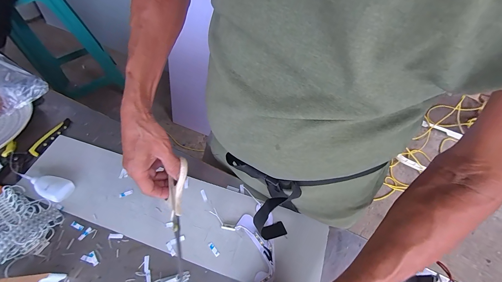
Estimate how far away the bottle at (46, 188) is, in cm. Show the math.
Endpoints: (18, 174), (75, 188)
Real size ≈ 11.4 cm
Size in pixels = √((75 - 18)² + (188 - 174)²) = 59 px
Focal length ≈ 240 px
Depth = focal length × real size / size in pixels = 240 × 11.4 / 59 = 46.4 cm
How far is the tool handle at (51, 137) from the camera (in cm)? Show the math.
Endpoints: (68, 118), (31, 155)
Real size ≈ 11.7 cm
Size in pixels = √((68 - 31)² + (155 - 118)²) = 52 px
Depth = focal length × real size / size in pixels = 240 × 11.7 / 52 = 54.0 cm
